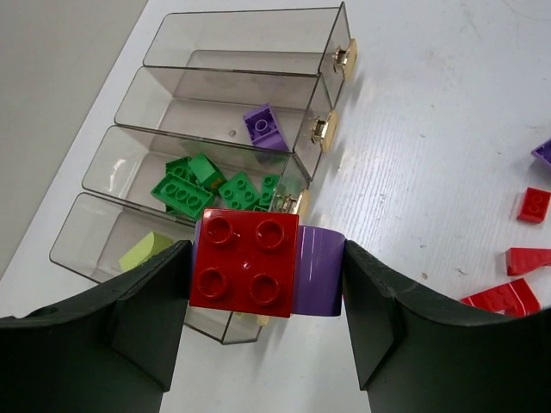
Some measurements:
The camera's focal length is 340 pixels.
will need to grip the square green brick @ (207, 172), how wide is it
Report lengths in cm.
2.3

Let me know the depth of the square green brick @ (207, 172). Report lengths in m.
0.339

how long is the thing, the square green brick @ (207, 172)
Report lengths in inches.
1.6

